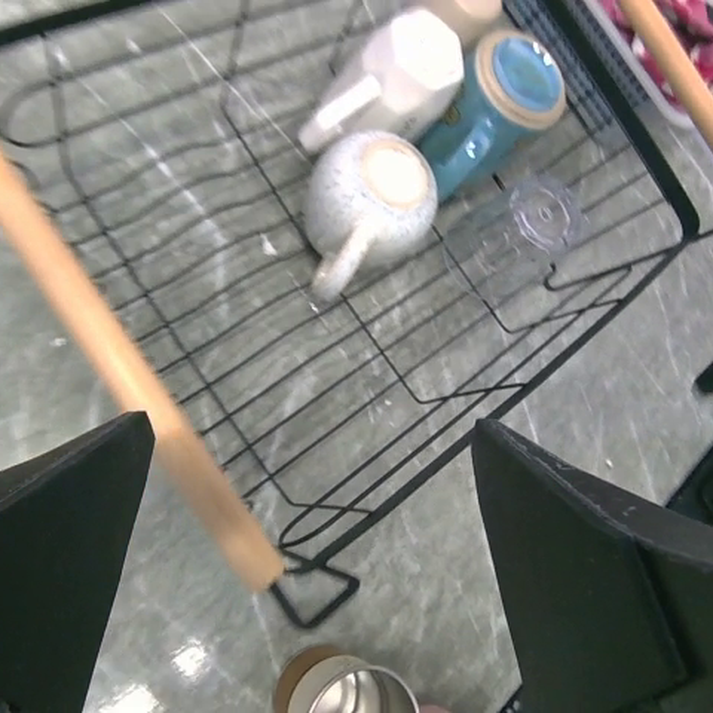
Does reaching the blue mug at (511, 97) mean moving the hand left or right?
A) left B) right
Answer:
B)
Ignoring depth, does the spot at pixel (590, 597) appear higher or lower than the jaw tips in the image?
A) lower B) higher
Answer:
A)
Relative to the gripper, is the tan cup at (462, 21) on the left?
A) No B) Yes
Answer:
A)
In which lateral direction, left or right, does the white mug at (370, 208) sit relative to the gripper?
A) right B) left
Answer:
A)
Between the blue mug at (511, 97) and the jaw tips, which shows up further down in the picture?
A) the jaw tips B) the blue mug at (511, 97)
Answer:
A)
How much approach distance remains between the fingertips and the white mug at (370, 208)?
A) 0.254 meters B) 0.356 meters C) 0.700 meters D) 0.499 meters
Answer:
A)
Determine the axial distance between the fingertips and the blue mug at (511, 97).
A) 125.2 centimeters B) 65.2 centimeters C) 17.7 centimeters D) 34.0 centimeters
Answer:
D)
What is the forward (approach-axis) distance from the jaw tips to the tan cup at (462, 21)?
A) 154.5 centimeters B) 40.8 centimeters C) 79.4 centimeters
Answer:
B)
